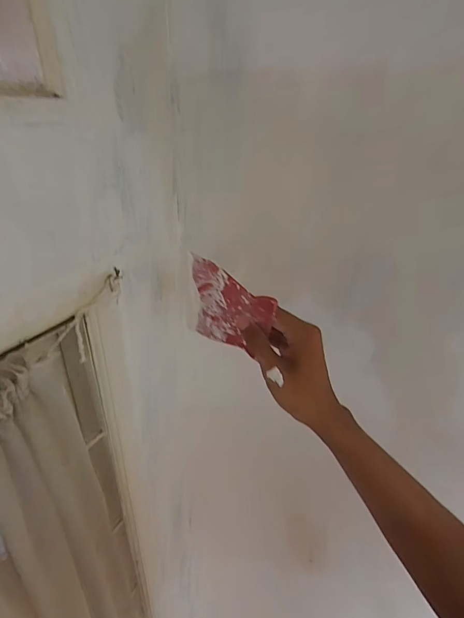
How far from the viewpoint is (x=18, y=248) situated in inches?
13.25

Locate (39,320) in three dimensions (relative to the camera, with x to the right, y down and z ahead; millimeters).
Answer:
(-201, 12, 381)

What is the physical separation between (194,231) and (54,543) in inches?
16.82

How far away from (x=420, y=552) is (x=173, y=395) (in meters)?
0.45

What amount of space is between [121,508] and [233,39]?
0.70 meters

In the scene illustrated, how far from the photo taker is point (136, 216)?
1.545 feet

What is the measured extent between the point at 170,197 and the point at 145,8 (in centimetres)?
21.1

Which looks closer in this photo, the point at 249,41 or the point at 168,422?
the point at 249,41

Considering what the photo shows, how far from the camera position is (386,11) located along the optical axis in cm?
33.6

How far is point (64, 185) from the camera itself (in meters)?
0.36

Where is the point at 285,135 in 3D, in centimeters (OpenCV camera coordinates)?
(6.1, -19.9, 41.8)

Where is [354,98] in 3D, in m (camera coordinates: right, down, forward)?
(0.124, -0.212, 0.366)

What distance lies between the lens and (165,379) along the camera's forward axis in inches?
25.08

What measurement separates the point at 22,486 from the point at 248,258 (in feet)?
1.21

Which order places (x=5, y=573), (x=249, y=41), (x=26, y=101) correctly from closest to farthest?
(x=26, y=101) → (x=5, y=573) → (x=249, y=41)

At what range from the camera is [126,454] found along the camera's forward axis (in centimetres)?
58.0

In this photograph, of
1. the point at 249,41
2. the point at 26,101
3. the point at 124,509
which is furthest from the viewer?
the point at 124,509

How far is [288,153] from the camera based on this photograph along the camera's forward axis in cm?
42.0

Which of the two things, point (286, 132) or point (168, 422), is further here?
point (168, 422)

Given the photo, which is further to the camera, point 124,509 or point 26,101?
point 124,509

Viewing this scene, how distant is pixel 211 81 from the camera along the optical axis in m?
0.45

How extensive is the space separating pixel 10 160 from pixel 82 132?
0.09 meters

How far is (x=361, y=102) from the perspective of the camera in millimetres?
362
